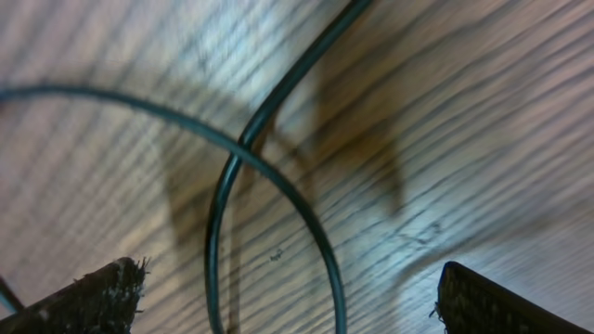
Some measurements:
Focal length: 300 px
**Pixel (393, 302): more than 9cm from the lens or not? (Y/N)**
Y

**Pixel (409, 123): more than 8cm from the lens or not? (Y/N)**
Y

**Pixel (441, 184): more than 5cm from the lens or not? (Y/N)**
Y

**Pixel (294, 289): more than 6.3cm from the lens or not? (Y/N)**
Y

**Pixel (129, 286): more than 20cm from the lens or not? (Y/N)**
N

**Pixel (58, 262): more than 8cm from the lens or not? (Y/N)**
Y

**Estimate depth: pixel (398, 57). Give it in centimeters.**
9.9cm

